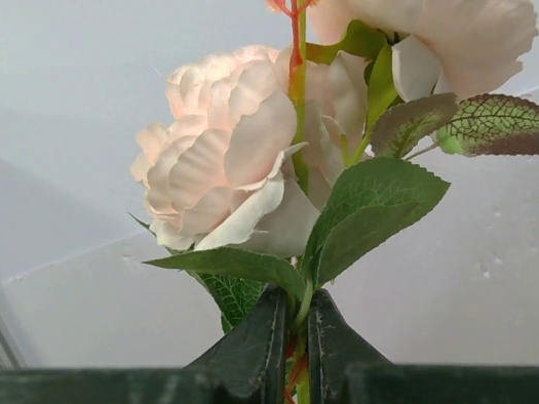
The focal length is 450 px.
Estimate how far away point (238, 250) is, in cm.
11.2
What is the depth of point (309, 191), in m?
0.122
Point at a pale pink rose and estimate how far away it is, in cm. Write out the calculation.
Location: (213, 168)
Edges: (198, 250), (280, 55)
Span in the image = √((280 - 198)² + (250 - 55)²) = 212 px
Real span ≈ 5.6 cm
Depth = focal length × real span / span in the image = 450 × 5.6 / 212 = 11.9 cm
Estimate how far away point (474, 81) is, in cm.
13.5
